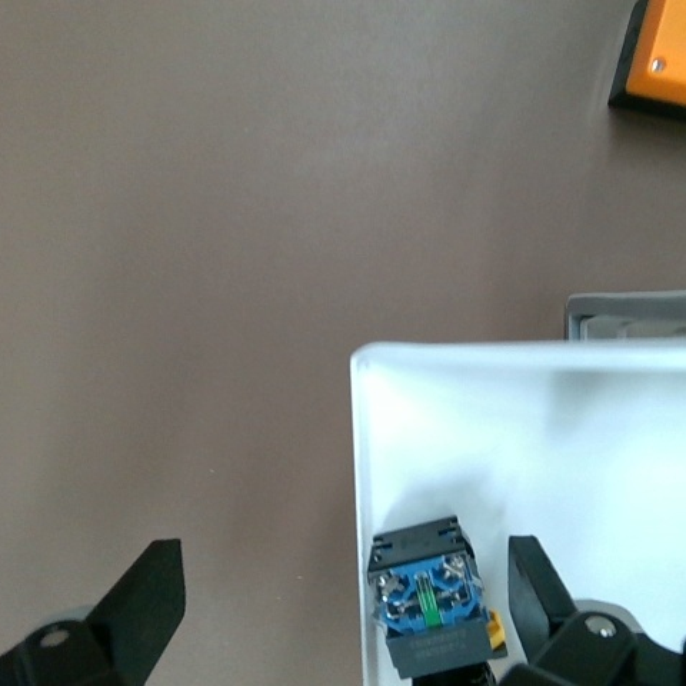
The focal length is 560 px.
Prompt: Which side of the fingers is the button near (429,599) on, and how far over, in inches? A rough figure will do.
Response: Should be 1 inch to the right.

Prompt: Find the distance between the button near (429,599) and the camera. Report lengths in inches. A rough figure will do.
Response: 7 inches or so.

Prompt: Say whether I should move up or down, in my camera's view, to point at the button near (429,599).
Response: I'd say down.

